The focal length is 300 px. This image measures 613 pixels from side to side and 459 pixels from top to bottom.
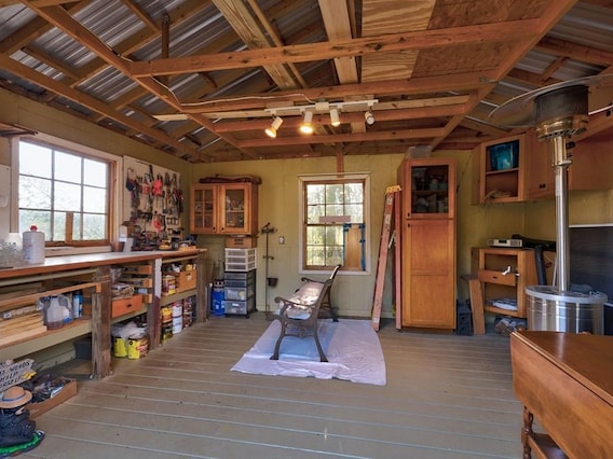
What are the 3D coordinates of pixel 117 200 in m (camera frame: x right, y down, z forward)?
(-2.22, -0.33, 3.49)

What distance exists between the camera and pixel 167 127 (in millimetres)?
3901

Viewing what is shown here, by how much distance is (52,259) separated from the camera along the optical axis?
8.08 ft

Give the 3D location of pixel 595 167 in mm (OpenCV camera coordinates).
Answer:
(2544, -547, 2769)

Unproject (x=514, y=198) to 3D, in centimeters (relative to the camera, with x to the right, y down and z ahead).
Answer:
(237, -35, 355)

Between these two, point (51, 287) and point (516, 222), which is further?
point (516, 222)

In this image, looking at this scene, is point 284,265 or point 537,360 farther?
point 284,265

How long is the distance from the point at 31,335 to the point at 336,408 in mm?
2147

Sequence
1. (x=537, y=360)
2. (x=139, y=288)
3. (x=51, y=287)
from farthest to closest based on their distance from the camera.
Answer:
1. (x=139, y=288)
2. (x=51, y=287)
3. (x=537, y=360)

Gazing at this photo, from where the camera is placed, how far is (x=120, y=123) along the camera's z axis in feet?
11.2

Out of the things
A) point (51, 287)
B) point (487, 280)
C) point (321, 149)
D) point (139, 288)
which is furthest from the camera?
point (321, 149)

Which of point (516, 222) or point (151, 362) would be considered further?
point (516, 222)

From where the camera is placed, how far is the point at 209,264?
501 cm

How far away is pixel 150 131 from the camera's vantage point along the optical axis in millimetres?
3553

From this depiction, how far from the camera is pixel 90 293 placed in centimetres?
255

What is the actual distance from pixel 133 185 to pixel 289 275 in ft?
8.27

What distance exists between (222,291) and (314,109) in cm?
297

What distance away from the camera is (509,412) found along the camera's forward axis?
7.05 feet

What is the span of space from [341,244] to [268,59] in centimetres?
311

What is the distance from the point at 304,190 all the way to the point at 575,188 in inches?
125

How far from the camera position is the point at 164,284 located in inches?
133

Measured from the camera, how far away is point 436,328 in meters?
3.79

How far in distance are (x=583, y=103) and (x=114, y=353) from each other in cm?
421
